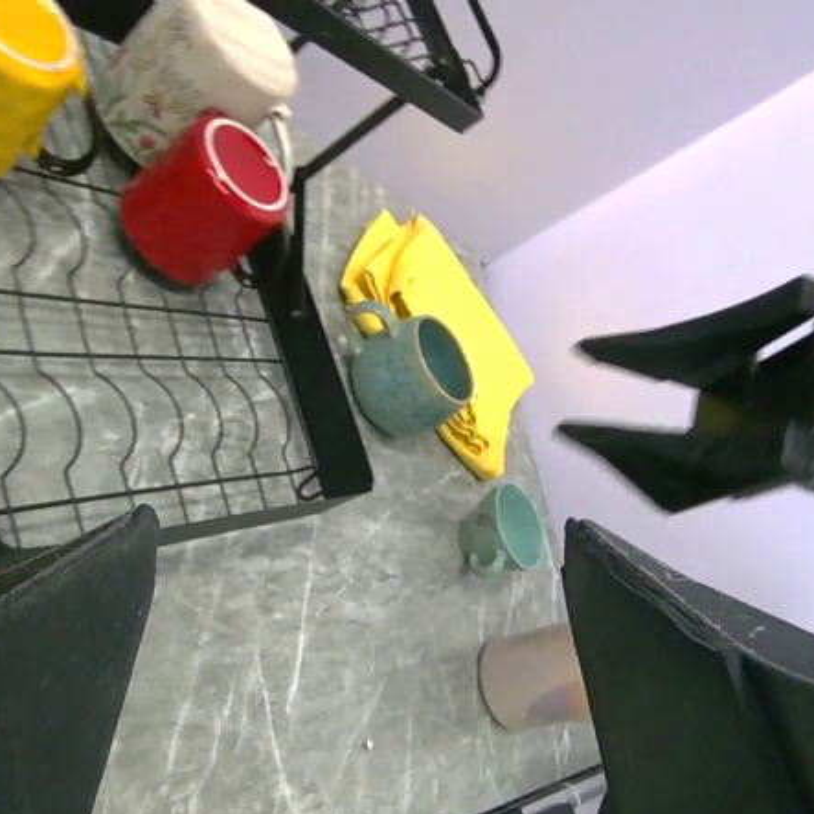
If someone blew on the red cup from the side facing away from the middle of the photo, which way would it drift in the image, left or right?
Right.

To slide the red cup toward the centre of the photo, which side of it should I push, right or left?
Left.

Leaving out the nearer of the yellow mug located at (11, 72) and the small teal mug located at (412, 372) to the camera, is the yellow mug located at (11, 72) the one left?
No.

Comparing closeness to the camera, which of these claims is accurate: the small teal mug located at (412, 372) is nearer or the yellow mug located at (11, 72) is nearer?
The yellow mug is nearer.

